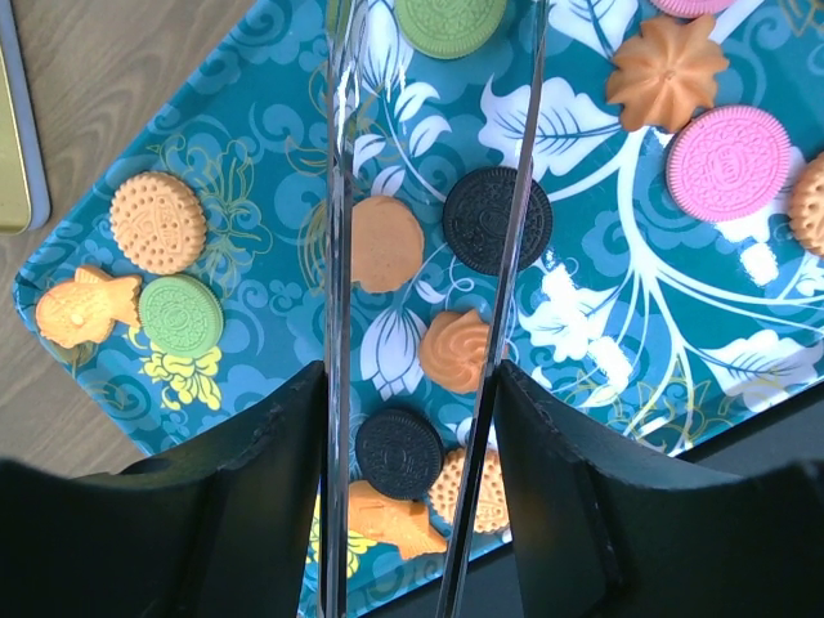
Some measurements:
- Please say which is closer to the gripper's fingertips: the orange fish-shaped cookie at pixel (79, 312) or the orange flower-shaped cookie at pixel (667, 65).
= orange flower-shaped cookie
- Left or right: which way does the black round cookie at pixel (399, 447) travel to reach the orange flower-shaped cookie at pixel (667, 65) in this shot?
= right
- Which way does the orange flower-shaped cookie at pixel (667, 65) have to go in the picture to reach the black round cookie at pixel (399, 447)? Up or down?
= down
